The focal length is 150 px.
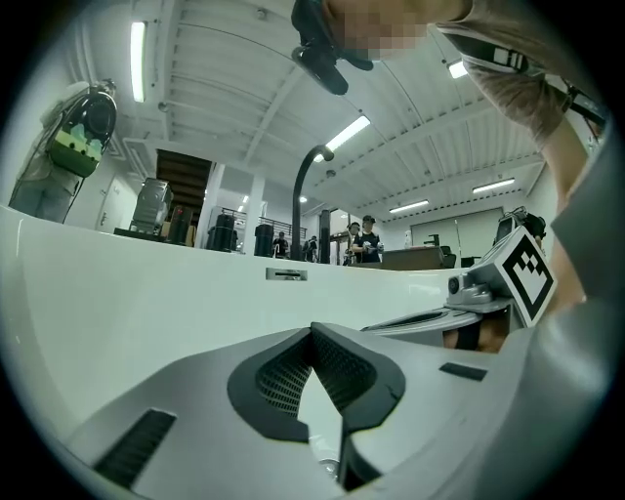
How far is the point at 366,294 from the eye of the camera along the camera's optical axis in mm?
498

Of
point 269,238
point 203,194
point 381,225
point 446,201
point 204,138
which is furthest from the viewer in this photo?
point 381,225

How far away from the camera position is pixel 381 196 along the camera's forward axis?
3962 mm

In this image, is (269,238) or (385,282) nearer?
(269,238)

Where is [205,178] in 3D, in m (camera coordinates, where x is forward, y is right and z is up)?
(2.719, -2.413, 1.555)

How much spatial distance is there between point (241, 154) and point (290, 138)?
1077mm

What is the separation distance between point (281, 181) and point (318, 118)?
1.615m

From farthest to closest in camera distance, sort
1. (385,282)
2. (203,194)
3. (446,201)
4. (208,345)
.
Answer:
(446,201) → (203,194) → (385,282) → (208,345)

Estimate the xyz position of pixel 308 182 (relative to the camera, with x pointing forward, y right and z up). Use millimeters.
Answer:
(3568, -123, 1654)

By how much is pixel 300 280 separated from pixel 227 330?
7.69 inches

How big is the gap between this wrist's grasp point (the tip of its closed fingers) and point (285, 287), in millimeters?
236

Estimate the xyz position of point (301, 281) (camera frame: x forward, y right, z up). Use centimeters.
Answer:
(35.7, -2.9, -8.5)

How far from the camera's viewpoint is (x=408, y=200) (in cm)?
372.3

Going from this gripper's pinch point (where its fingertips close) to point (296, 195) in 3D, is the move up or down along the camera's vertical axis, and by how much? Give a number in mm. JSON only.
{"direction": "up", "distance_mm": 210}

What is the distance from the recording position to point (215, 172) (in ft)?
8.348

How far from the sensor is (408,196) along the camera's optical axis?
3597mm

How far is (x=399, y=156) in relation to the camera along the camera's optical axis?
2397 millimetres

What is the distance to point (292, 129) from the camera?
2.051m

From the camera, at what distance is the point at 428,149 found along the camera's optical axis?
2039 millimetres

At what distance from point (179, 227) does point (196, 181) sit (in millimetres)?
3681

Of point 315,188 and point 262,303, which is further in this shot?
point 315,188

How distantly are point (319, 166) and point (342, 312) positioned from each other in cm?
322.7

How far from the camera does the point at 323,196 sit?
3.937 meters

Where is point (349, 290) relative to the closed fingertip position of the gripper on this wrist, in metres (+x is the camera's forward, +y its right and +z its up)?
(0.339, 0.106, -0.083)

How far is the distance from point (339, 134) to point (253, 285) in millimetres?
2349

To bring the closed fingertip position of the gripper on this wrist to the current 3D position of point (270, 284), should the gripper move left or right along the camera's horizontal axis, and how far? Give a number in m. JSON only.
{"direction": "left", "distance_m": 0.102}
